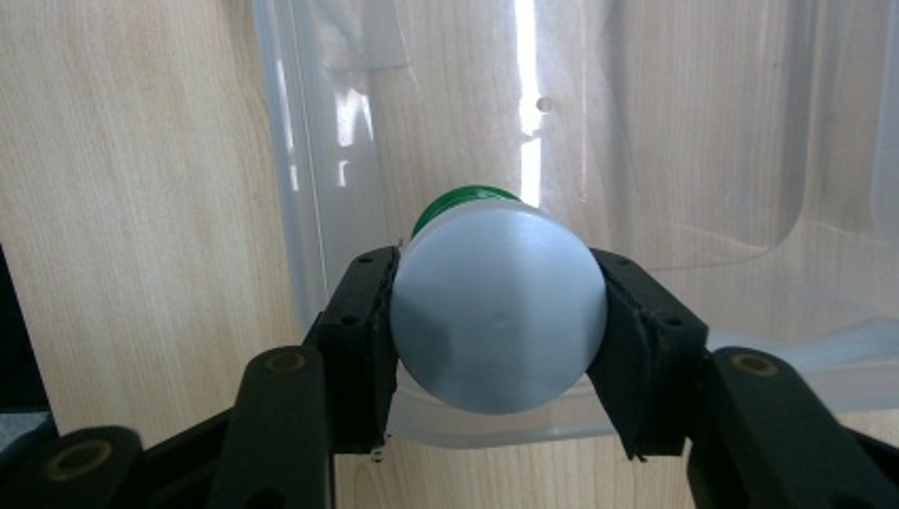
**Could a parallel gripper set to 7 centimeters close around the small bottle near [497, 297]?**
Yes.

